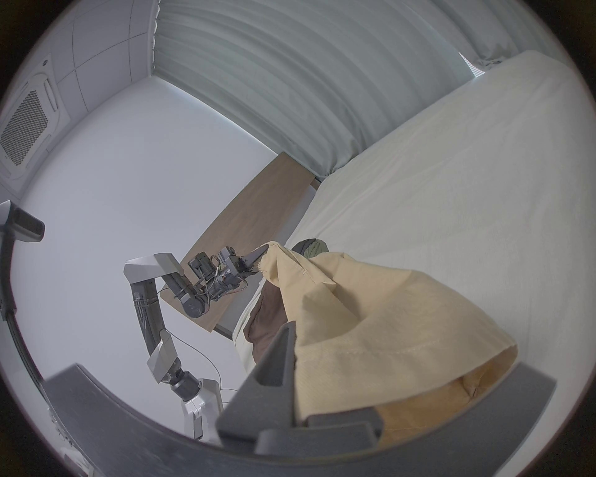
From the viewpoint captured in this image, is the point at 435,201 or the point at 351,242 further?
the point at 351,242

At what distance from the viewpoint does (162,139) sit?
97.6cm

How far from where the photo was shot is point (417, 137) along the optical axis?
20.43 inches

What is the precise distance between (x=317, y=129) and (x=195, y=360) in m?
1.838

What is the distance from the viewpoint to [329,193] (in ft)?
3.443

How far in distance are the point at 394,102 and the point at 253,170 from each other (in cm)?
116.7

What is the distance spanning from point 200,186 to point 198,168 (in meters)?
0.170

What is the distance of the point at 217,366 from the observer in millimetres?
812

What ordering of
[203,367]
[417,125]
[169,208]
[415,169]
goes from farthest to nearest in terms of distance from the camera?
[169,208] > [203,367] > [417,125] > [415,169]

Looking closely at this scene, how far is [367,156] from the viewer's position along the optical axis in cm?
91.0

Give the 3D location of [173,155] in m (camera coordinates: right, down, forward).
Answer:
(-1.004, -0.678, 1.007)

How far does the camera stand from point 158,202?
90.3 centimetres

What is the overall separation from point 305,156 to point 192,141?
1.013m

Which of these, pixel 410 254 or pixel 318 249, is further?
pixel 318 249

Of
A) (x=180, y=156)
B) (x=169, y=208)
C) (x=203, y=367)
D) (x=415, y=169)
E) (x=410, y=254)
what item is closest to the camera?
(x=410, y=254)

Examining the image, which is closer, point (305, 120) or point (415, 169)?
point (415, 169)

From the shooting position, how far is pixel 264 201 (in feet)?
3.910

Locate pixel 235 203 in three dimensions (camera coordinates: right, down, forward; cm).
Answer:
(-44.3, -25.6, 109.3)

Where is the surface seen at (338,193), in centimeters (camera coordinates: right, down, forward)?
(23.5, -26.6, 89.7)

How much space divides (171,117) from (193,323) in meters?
1.756

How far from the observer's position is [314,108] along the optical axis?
0.975 m

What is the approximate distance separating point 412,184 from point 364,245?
23.6cm

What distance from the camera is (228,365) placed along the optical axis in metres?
0.846
